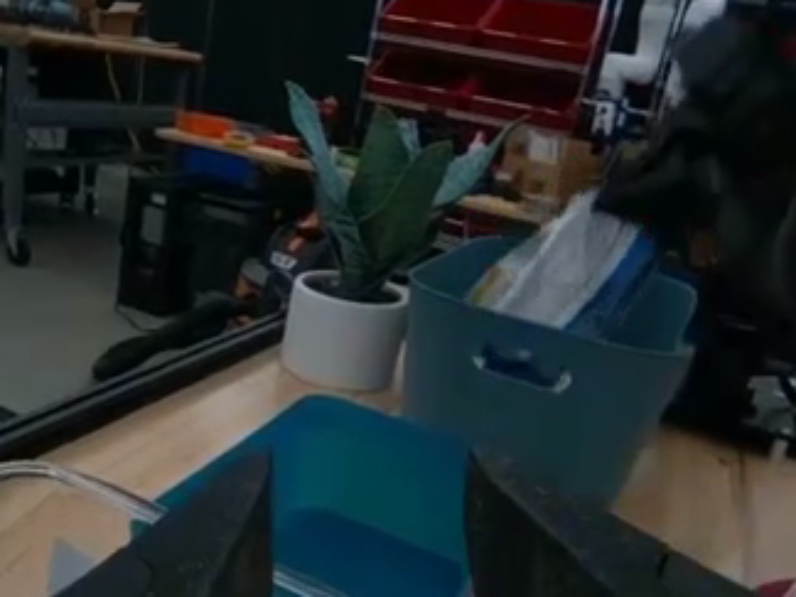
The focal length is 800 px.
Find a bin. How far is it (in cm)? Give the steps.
Pixel: (554, 396)
Edge pixels: (413, 283), (661, 408)
Apparent size = √((661 - 413)² + (408 - 283)²) = 278 px
Real size ≈ 17.3 cm
Distance from the camera = focal length × real size / apparent size = 800 × 17.3 / 278 = 49.8 cm
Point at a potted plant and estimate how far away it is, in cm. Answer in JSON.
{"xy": [379, 207], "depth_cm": 60.6}
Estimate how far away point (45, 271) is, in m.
3.83
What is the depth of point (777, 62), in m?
0.41
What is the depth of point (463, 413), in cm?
52.0
